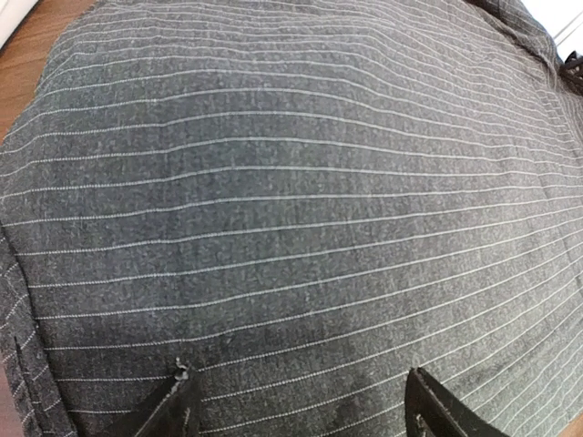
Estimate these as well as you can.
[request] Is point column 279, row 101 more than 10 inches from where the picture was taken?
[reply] no
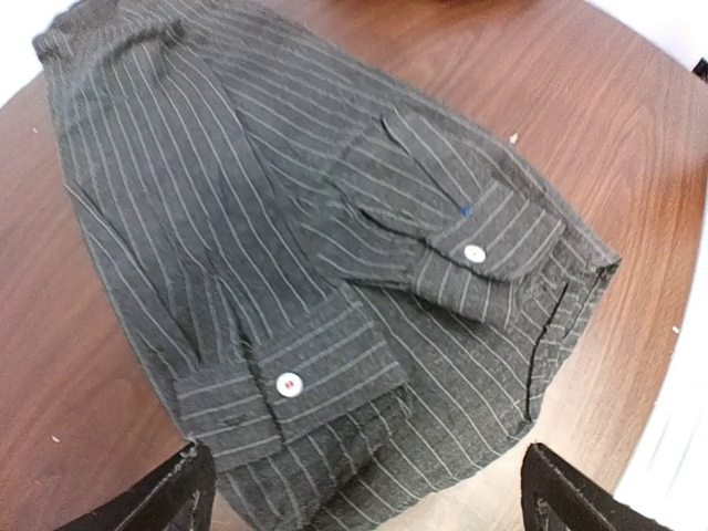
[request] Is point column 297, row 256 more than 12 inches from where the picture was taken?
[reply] no
